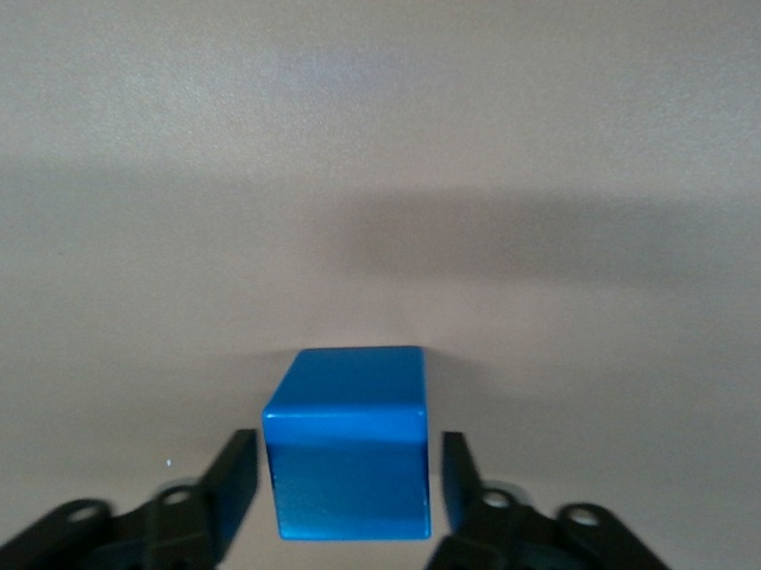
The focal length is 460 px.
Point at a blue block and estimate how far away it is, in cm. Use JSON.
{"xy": [347, 441], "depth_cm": 13.7}
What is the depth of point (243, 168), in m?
0.165
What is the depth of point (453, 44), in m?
0.151
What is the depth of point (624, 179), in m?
0.159
